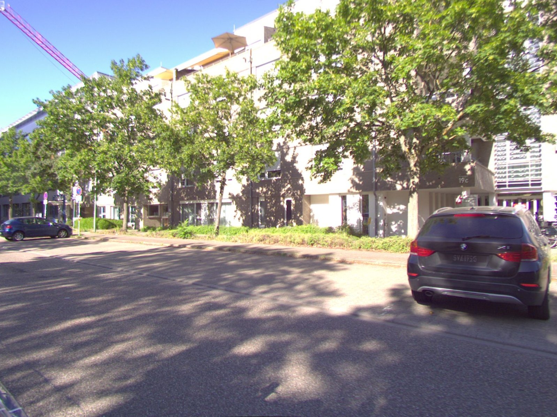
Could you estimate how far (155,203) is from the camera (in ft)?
99.7

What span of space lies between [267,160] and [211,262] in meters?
7.11

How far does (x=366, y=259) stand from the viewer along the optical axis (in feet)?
33.1

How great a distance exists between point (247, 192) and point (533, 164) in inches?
641

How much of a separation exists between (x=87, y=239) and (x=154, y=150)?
679cm

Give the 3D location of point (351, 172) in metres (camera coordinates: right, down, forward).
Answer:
(3.91, -1.90, 18.77)

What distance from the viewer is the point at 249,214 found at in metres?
23.5

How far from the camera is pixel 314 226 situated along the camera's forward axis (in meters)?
17.3

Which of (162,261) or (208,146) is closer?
(162,261)

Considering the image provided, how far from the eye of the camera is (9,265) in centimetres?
1079

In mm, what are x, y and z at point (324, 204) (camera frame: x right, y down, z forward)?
(2758, -237, 20815)

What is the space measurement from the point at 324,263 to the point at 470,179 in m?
9.21

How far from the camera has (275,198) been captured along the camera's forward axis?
2200 centimetres

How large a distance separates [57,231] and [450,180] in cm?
2304

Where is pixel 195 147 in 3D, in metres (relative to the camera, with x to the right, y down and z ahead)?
(-4.02, -2.89, 16.62)

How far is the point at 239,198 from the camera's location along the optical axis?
940 inches

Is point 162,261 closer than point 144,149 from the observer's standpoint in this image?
Yes

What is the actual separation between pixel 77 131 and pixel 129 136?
3.24 m

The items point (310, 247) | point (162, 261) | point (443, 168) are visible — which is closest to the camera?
point (162, 261)

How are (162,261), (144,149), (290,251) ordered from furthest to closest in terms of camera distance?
(144,149), (290,251), (162,261)

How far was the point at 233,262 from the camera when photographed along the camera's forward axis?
10577 mm

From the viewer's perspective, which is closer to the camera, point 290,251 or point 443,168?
point 290,251

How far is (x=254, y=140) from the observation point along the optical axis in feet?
53.8
